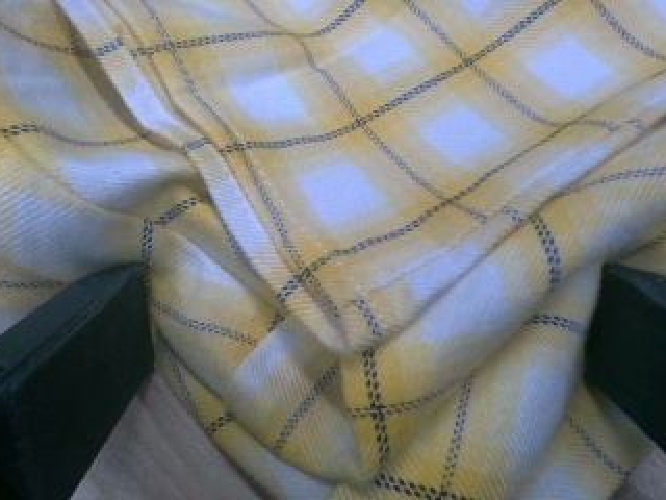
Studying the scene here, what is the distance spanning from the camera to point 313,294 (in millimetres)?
71

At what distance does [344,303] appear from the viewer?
69mm

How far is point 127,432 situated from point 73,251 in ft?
0.111

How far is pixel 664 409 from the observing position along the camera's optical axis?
7.1 cm

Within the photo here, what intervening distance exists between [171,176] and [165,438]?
0.150 ft

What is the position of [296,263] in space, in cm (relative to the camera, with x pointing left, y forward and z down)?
(0.6, 7.3, 0.2)

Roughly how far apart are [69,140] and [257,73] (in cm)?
4.5

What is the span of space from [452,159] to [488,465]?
2.11 inches

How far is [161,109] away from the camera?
80 mm

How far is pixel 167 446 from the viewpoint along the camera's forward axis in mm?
81

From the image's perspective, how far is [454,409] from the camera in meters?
0.074

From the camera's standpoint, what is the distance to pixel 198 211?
7.7cm

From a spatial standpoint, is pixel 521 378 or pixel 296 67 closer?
pixel 521 378

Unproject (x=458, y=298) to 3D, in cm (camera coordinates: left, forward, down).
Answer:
(-2.0, 7.0, 0.8)

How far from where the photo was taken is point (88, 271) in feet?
0.255

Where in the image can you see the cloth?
(356, 188)

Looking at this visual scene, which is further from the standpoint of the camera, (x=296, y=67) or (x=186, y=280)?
(x=296, y=67)
